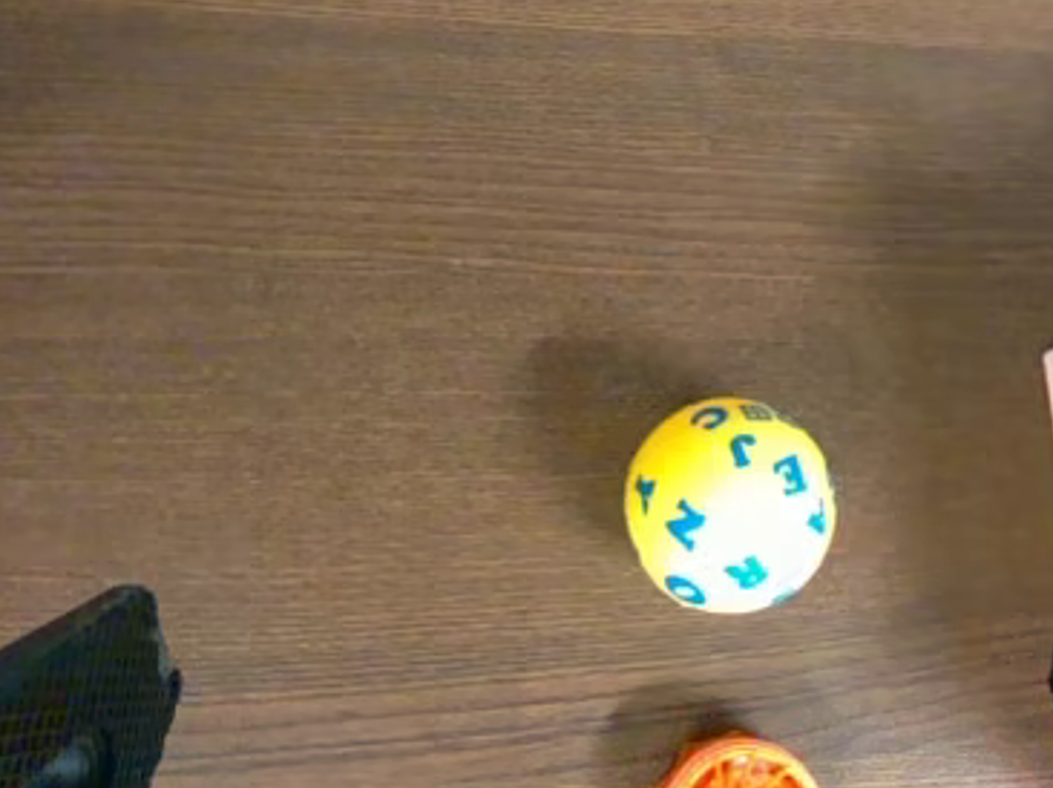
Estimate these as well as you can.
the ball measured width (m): 0.062
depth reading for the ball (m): 0.270
